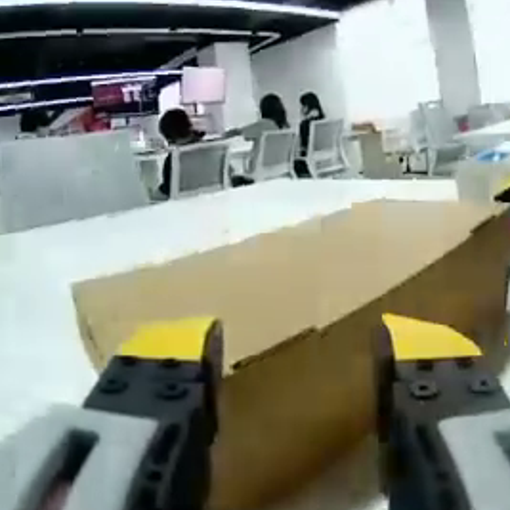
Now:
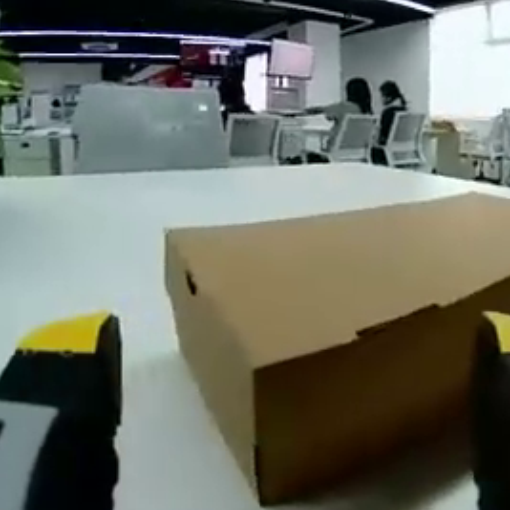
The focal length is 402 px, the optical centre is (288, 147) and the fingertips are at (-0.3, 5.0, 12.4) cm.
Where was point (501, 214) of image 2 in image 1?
[405, 216]
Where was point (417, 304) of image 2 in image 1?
[296, 330]
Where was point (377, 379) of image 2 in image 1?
[282, 401]
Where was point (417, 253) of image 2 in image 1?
[319, 268]
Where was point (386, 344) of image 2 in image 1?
[270, 370]
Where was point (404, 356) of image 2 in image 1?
[295, 377]
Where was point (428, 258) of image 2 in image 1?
[330, 272]
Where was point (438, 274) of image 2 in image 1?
[336, 287]
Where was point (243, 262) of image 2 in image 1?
[150, 305]
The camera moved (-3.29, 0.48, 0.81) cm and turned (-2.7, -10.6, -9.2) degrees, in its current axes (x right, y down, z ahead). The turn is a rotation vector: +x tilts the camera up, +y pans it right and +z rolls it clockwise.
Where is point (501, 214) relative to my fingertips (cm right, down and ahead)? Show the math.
Same point in image 1: (405, 216)
Lens distortion: too large to triangulate
Depth ≈ 28.0 cm
Right of the camera ≈ 16.6 cm
Down from the camera ≈ 5.3 cm
From the fingertips = (right, down, depth) − fingertips = (16.6, 5.3, 28.0) − (-0.3, 5.0, 12.4) = (16.9, 0.3, 15.6) cm
Between the fingers? no
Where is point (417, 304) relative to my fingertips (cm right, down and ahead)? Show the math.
Same point in image 1: (296, 330)
Lens distortion: too large to triangulate
Depth ≈ 14.9 cm
Right of the camera ≈ 5.2 cm
Down from the camera ≈ 6.4 cm
From the fingertips = (right, down, depth) − fingertips = (5.2, 6.4, 14.9) − (-0.3, 5.0, 12.4) = (5.5, 1.4, 2.5) cm
Between the fingers? no
